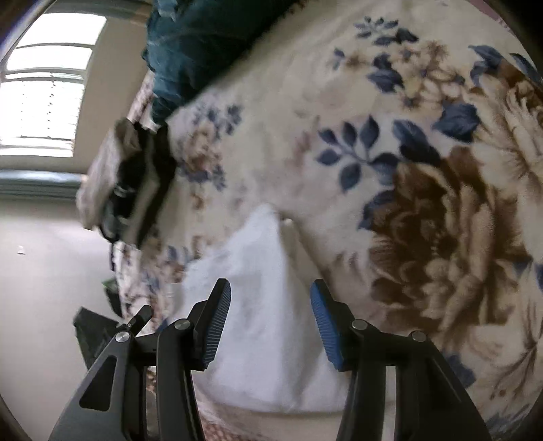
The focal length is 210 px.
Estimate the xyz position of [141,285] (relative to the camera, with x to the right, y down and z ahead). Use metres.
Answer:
(-0.368, 0.157, 0.501)

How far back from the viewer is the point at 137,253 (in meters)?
0.531

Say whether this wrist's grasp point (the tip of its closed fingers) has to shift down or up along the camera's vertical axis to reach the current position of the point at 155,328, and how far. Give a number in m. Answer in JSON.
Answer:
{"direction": "down", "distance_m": 0.212}

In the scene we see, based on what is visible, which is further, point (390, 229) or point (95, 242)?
point (95, 242)

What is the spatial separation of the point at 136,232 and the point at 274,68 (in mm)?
509

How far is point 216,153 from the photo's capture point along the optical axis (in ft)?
0.960

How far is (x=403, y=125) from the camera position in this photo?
0.137 m

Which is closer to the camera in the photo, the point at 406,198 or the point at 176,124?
the point at 406,198

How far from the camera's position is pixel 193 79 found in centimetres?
31.5

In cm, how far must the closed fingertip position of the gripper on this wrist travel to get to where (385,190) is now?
12.1

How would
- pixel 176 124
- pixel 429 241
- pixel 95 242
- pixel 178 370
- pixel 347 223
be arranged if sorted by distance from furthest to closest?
pixel 95 242 → pixel 176 124 → pixel 347 223 → pixel 429 241 → pixel 178 370

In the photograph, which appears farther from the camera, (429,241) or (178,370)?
(429,241)

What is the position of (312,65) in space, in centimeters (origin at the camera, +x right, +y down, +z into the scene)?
(5.3, -20.2, 19.1)

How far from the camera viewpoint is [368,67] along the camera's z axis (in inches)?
5.90

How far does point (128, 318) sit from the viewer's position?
25.55 inches

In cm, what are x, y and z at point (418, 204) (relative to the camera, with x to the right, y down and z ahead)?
(11.9, -2.1, 13.4)

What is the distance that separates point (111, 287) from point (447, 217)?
2122mm

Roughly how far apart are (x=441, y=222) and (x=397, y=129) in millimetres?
87

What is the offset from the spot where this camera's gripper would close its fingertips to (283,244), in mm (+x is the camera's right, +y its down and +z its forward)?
(12, -23, 69)

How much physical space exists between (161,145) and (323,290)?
1.578 feet

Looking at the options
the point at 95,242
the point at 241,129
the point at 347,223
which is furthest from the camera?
the point at 95,242

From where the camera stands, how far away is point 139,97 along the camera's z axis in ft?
2.661

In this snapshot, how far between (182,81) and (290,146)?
1.065 ft

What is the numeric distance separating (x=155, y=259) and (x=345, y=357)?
1.496 ft

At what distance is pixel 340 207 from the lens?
177 millimetres

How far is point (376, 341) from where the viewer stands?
0.063 meters

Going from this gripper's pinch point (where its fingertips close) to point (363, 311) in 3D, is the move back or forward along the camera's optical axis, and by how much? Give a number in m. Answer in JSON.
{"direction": "forward", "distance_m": 0.028}
